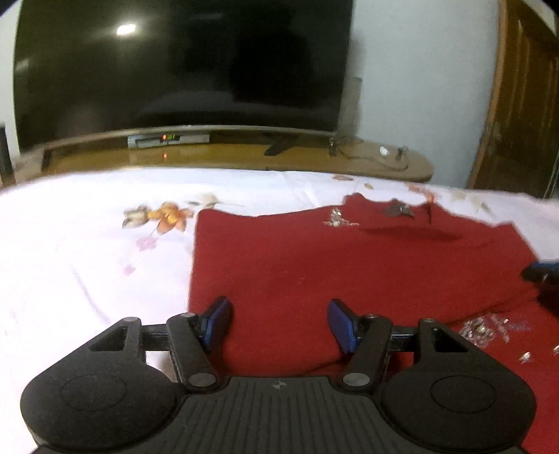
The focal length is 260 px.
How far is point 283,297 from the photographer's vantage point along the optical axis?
0.495 ft

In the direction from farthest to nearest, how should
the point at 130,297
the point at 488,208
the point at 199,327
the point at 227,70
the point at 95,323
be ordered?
the point at 227,70, the point at 488,208, the point at 130,297, the point at 95,323, the point at 199,327

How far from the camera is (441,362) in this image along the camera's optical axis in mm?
60

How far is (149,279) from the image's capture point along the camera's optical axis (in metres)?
0.17

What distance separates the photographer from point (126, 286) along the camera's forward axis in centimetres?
16.0

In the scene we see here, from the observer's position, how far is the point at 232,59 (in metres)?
0.60

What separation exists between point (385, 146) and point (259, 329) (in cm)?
105.5

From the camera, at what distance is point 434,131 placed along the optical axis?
3.679ft

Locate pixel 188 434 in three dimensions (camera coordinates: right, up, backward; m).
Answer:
(-0.019, -0.043, -0.040)

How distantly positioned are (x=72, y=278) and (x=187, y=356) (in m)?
0.15

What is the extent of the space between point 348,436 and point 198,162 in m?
0.64

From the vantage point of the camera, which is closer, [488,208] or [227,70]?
[488,208]

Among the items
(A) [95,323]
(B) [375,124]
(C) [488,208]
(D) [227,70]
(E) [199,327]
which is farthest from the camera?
(B) [375,124]

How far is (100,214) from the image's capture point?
0.718 feet

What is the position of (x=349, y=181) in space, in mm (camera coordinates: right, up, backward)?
(93, 61, -342)

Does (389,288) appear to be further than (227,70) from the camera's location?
No

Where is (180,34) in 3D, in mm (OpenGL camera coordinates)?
(-264, 520, -525)

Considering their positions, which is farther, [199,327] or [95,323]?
[95,323]

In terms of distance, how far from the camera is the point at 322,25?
1.908 feet

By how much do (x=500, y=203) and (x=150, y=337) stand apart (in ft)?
1.94

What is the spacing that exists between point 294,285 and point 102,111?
771 millimetres

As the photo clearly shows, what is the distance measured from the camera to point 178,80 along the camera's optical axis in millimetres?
599

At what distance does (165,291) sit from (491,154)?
1614 millimetres
